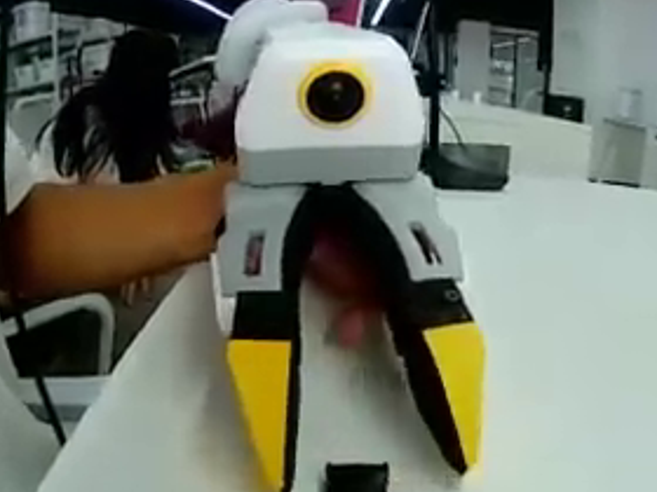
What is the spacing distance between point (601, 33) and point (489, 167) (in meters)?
4.70

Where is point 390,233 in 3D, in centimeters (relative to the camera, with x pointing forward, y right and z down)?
(19.8, 2.5, -0.5)

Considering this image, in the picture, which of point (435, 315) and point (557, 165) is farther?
point (557, 165)

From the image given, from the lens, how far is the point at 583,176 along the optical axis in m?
2.06

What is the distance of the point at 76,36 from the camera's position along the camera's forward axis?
507.3cm

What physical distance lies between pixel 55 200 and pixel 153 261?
97mm

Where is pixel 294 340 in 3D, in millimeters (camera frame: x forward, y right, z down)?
(164, -12, 32)

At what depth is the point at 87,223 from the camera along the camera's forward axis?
0.34 m

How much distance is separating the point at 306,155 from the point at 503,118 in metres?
2.07

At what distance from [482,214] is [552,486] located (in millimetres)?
343

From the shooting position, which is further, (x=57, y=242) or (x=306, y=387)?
(x=57, y=242)

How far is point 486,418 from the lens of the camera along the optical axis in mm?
172

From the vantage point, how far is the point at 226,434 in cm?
16.8

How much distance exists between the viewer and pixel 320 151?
0.20 m

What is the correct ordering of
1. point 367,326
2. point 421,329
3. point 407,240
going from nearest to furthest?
point 421,329, point 407,240, point 367,326

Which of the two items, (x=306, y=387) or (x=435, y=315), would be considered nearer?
(x=435, y=315)

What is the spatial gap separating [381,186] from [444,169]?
38.3 centimetres

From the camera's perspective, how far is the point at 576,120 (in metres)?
4.42

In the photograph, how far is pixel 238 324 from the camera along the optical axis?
6.57 inches

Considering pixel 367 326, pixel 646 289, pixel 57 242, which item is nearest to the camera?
pixel 367 326

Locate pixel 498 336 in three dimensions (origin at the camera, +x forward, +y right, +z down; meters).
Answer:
(0.232, 0.084, 0.043)

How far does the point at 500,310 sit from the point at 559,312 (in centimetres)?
3.5

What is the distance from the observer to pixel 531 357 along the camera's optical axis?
0.21 metres
